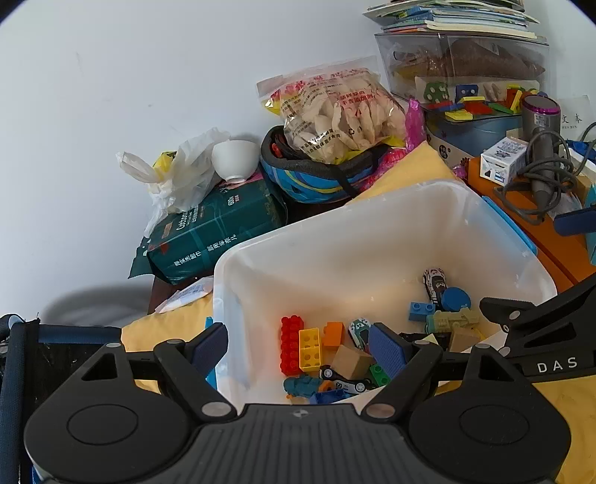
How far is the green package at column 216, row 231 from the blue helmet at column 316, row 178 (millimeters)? 194mm
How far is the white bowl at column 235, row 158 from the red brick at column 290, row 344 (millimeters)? 346mm
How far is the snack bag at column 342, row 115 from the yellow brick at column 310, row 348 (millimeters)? 361mm
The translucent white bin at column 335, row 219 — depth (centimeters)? 27cm
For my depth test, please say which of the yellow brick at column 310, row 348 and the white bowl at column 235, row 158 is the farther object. the white bowl
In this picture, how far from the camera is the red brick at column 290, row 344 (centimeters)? 32cm
